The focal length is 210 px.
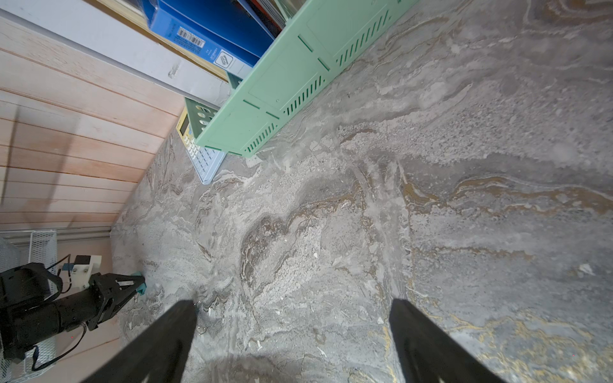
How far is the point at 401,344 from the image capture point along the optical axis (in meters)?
0.09

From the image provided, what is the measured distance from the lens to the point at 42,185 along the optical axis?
0.54 m

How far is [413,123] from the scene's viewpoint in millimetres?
202

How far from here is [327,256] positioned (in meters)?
0.25

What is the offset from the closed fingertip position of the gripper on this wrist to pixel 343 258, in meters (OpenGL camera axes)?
(0.054, -0.020, -0.139)

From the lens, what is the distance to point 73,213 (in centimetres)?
65.9

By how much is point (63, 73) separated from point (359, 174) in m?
0.53

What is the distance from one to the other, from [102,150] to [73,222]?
357mm

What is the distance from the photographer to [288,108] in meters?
0.27

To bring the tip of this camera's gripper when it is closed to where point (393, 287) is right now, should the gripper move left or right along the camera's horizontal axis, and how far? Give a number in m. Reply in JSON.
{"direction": "right", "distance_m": 0.094}

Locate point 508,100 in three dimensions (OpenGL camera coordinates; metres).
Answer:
(0.165, 0.063, -0.165)

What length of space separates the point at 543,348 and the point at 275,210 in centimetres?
25.8

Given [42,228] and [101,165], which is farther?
[42,228]

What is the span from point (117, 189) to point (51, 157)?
17.5 centimetres

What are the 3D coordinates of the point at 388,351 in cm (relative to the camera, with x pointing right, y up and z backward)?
(9.0, -14.4, -20.3)

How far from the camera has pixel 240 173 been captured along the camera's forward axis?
13.61 inches

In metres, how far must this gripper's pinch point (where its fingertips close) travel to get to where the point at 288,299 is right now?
0.20

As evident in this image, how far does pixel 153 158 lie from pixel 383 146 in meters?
0.63

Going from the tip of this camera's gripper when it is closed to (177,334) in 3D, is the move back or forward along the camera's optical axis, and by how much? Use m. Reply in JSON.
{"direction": "back", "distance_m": 0.018}

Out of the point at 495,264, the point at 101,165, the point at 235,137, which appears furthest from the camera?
the point at 101,165

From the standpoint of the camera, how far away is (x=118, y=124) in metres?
0.49

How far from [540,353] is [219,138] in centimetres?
33.5

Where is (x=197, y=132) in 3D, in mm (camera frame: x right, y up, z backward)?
(-121, 66, -271)

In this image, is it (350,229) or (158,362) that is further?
(350,229)

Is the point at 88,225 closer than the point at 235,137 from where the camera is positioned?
No

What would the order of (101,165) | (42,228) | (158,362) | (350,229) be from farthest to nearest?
(42,228), (101,165), (350,229), (158,362)

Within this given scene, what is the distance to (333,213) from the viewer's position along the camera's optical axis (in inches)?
9.67
